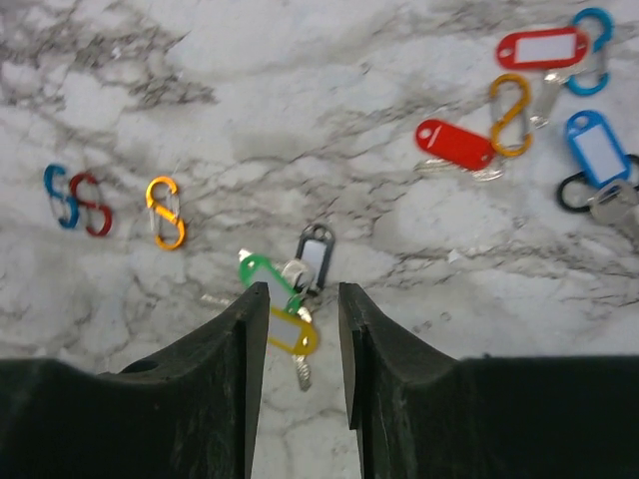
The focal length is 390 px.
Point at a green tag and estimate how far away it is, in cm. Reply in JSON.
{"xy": [256, 268], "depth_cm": 25.5}
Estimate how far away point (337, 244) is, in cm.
25.0
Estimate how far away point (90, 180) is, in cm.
28.1
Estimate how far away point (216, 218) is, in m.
0.266
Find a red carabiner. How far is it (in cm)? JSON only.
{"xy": [83, 177], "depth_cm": 28.3}
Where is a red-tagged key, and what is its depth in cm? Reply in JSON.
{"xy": [551, 49], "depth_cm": 23.1}
